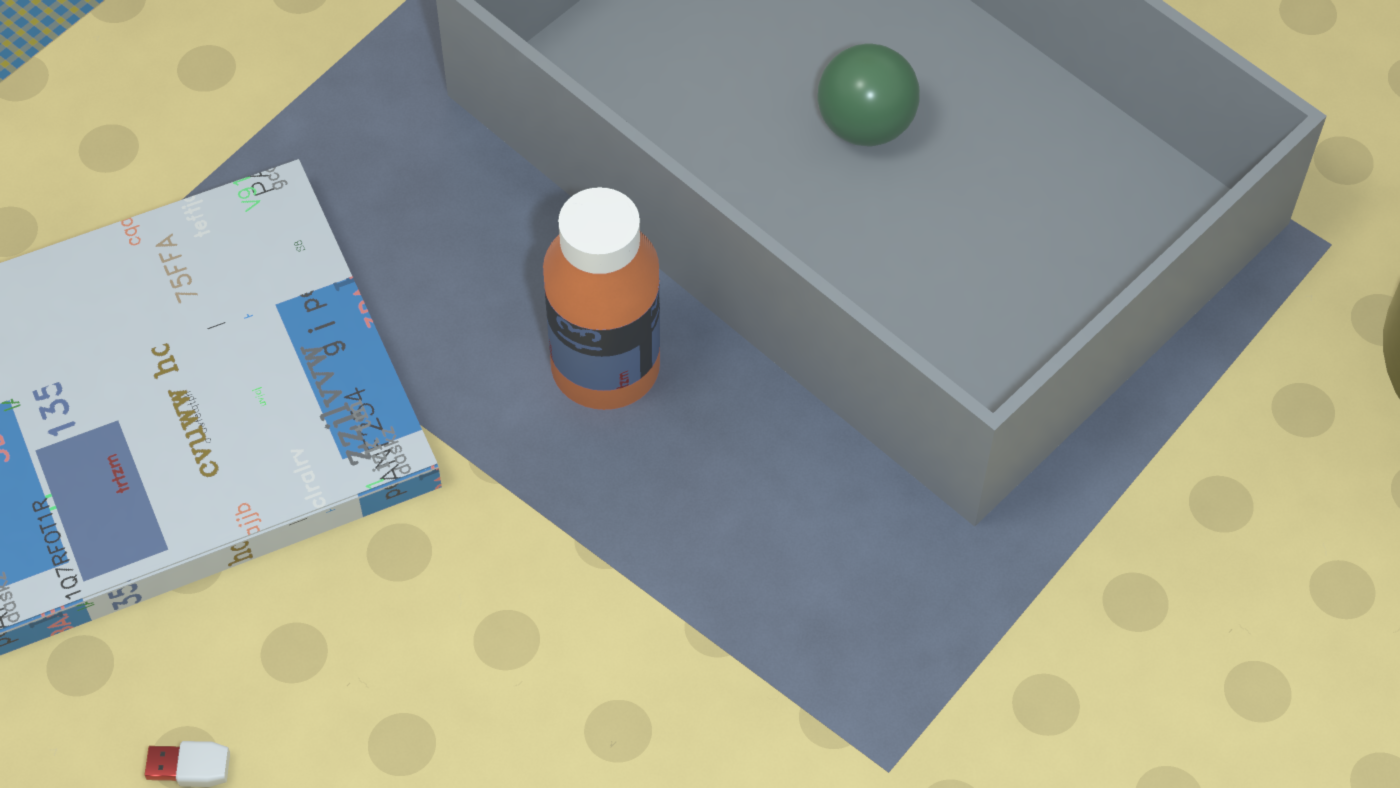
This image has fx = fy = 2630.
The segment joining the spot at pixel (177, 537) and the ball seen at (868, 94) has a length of 332 millimeters.
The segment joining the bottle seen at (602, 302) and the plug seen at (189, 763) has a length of 228 millimeters.
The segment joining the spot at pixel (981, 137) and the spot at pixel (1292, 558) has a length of 227 millimeters.
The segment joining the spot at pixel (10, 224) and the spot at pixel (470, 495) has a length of 235 millimeters.
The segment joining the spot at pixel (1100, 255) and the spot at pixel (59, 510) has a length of 431 millimeters.
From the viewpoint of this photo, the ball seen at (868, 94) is 1083 millimeters away.
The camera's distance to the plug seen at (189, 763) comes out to 966 millimeters.
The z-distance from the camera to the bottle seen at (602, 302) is 990 millimeters.
